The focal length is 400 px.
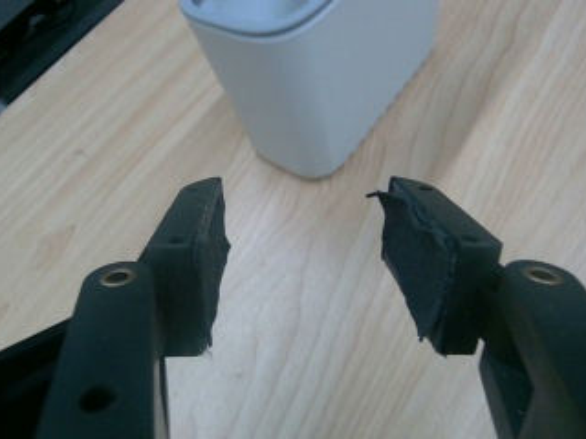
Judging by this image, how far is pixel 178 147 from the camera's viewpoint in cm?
29.6

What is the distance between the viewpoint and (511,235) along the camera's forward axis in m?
0.211

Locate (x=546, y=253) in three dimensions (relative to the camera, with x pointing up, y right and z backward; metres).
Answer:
(-0.017, 0.127, -0.203)

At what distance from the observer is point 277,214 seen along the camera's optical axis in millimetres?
248

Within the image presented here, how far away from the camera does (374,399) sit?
188 mm

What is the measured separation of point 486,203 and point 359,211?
69 millimetres

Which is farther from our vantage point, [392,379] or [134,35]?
[134,35]

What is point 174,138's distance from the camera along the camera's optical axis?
0.302m

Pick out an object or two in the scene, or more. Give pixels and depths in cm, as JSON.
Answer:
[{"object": "bin", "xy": [312, 77], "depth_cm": 18.1}]

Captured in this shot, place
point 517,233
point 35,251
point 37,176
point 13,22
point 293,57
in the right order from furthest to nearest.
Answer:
point 13,22 > point 37,176 > point 35,251 > point 517,233 > point 293,57

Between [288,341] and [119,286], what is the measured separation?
0.152 metres

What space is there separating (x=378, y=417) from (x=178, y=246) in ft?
0.493

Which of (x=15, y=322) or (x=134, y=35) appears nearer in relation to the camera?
(x=15, y=322)

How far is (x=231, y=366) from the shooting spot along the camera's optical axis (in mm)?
210

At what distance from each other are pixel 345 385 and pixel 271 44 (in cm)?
15.9

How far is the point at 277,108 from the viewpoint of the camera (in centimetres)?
20.1

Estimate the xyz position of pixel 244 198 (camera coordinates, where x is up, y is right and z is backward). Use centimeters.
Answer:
(1.4, -3.2, -26.0)

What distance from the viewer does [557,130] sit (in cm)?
23.4
